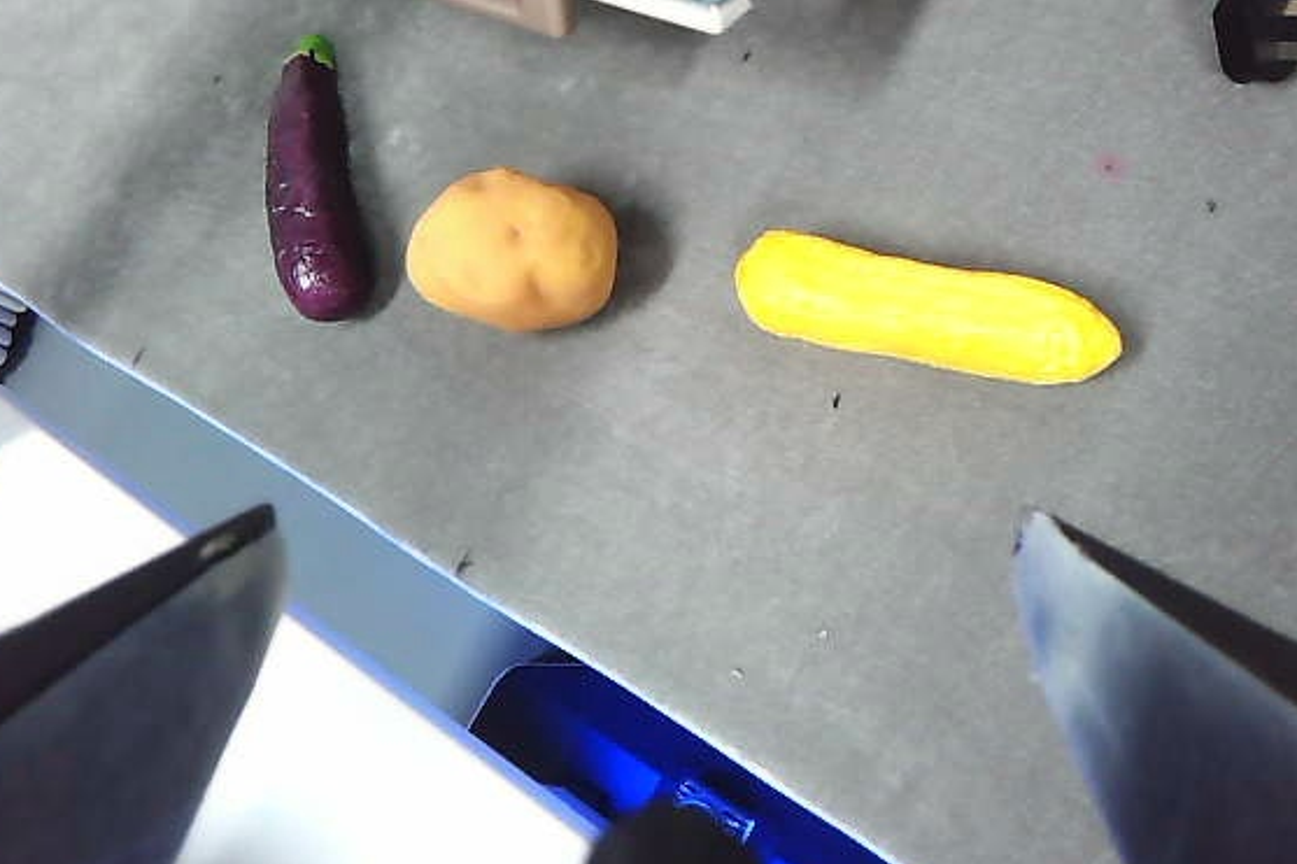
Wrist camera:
<question>On a mirror-reversed display of this view, which side of the long yellow bumpy vegetable at column 927, row 306 would the dark purple vegetable at column 317, row 192 show up on, left or right?</question>
<answer>right</answer>
<question>Starting at the tan-orange potato in the picture, which horizontal direction leads toward the long yellow bumpy vegetable at column 927, row 306, left or right?</question>
<answer>right</answer>
